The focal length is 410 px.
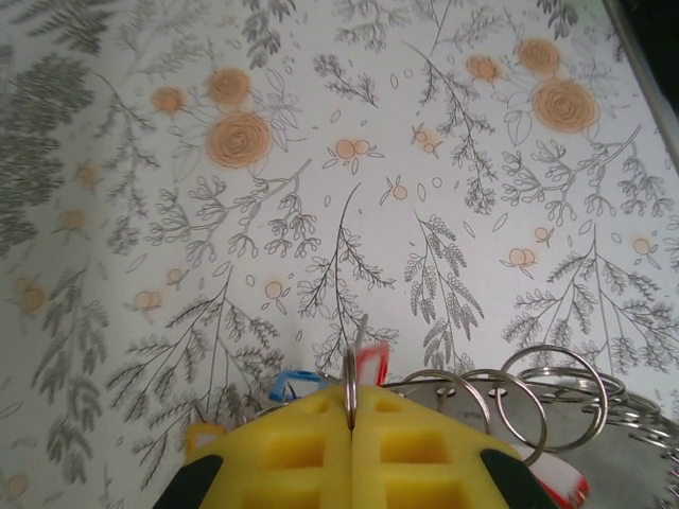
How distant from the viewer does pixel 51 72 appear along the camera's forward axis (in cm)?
26.9

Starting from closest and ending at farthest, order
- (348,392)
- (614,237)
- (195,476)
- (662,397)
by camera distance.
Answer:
(195,476) → (348,392) → (662,397) → (614,237)

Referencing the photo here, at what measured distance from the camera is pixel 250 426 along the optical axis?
73mm

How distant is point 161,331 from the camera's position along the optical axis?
0.214 metres

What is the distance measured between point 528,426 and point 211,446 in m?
0.174

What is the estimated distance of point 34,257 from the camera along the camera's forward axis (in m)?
0.228

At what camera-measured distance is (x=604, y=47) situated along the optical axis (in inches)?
10.62

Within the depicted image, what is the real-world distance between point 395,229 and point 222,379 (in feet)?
0.393

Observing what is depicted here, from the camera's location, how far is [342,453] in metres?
0.064

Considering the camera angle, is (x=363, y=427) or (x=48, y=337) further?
(x=48, y=337)

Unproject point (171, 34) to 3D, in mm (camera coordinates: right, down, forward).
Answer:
(-117, -150, 278)

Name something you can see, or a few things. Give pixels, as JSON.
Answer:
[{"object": "ring", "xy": [349, 385]}]

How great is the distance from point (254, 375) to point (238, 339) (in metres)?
0.020

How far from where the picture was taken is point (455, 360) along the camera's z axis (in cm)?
20.7

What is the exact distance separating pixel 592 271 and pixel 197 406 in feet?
0.711

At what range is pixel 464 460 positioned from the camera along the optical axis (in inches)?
2.41

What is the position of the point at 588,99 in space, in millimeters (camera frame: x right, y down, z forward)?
(154, -98, 257)

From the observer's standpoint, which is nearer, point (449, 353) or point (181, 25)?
point (449, 353)
